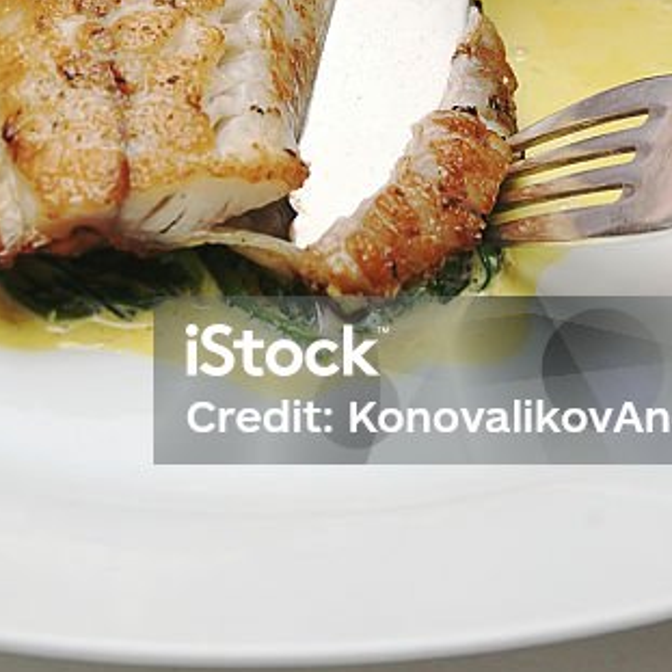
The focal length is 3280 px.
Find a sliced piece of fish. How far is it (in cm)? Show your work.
Position in the image: (415, 189)
Endpoints: (314, 292), (513, 74)
Size in pixels = √((513 − 314)² + (292 − 74)²) = 295 px
True size ≈ 5.6 cm
Depth = focal length × true size / size in pixels = 3280 × 5.6 / 295 = 62.3 cm
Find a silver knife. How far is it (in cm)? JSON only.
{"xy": [390, 33], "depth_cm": 66.9}
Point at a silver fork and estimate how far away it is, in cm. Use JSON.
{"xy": [668, 163], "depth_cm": 60.4}
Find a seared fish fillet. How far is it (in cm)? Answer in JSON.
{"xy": [160, 63], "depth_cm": 62.7}
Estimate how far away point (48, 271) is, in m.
0.62
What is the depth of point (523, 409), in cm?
58.8
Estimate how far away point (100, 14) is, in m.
0.64
